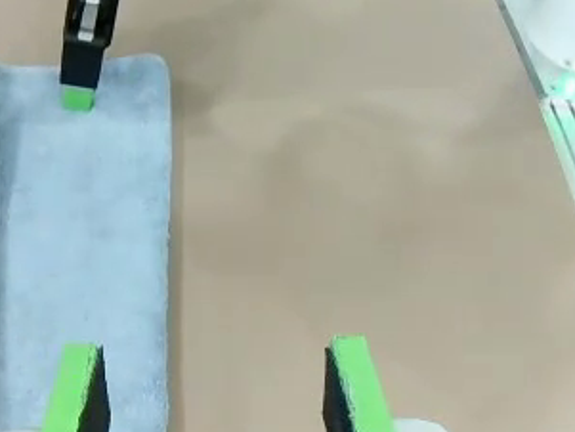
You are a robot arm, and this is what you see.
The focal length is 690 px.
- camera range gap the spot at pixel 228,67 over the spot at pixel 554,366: 12 centimeters
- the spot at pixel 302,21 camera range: 62 centimeters
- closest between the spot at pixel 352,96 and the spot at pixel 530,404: the spot at pixel 530,404
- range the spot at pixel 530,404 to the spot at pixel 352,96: 28 centimeters
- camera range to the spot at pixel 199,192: 48 centimeters
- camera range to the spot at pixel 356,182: 51 centimeters
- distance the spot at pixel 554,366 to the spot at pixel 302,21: 37 centimeters
